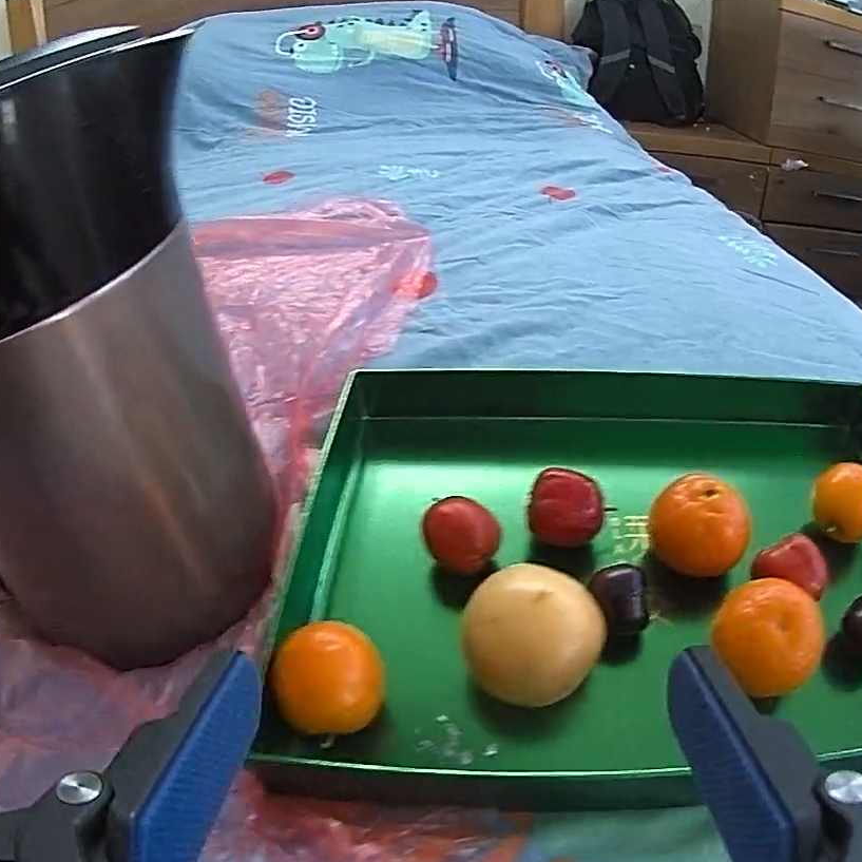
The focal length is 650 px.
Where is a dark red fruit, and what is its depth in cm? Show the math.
Pixel: (461, 532)
Opposite edges: (426, 513), (493, 555)
Apparent span = sqrt((493 - 426)^2 + (555 - 513)^2) = 79 px
Actual span: about 3.3 cm
Depth = focal length * actual span / apparent span = 650 * 3.3 / 79 = 27.2 cm
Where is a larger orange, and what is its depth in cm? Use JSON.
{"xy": [326, 670], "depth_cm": 21.0}
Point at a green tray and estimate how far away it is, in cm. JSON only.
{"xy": [415, 437], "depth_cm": 34.9}
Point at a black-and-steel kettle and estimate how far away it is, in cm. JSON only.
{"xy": [10, 237], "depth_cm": 14.2}
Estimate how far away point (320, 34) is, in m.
1.062
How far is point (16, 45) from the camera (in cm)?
119.9
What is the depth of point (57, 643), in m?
0.239
